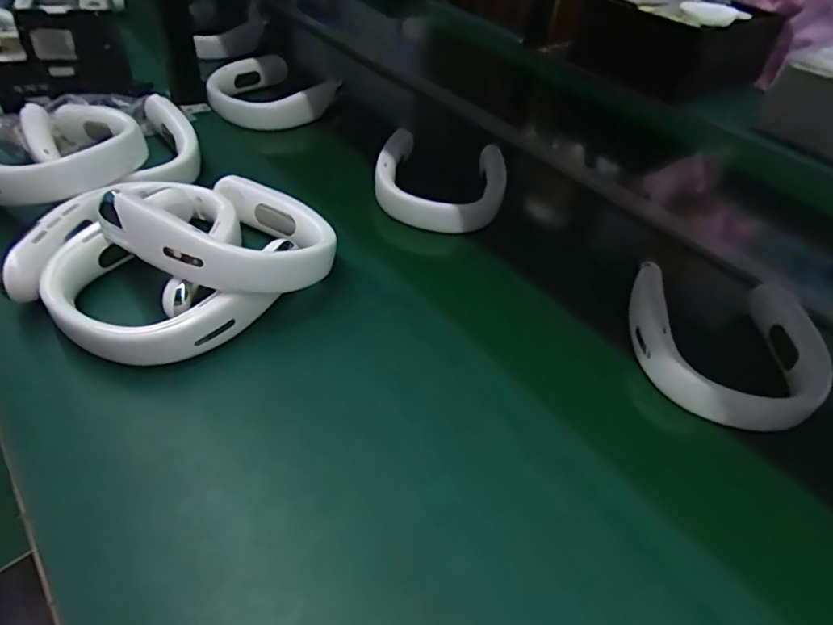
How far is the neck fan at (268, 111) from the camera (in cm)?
89.3
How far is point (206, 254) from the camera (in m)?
0.509
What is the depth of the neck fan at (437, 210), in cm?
73.6
